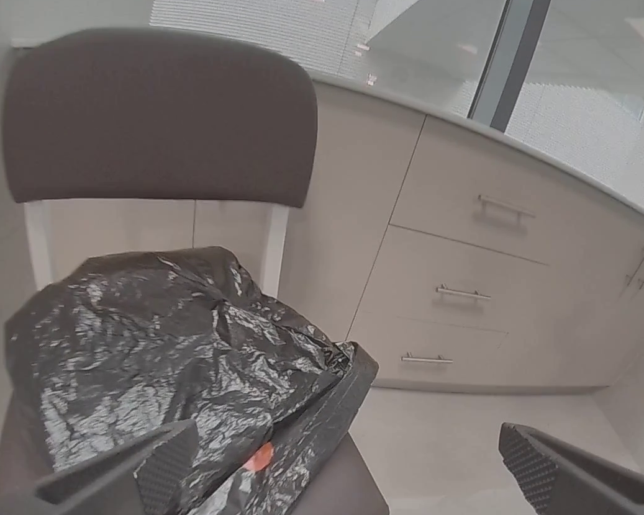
the surface at 390,442 or the surface at 81,388 in front:
The surface at 81,388
depth reading for the surface at 471,246:
0.654 meters
the surface at 616,429 depth (from camera):
0.912 meters
the surface at 528,335 distance from lens:
0.800 meters
the surface at 415,413 z-depth:
0.900 meters
measured depth of the surface at 197,92:
0.334 meters
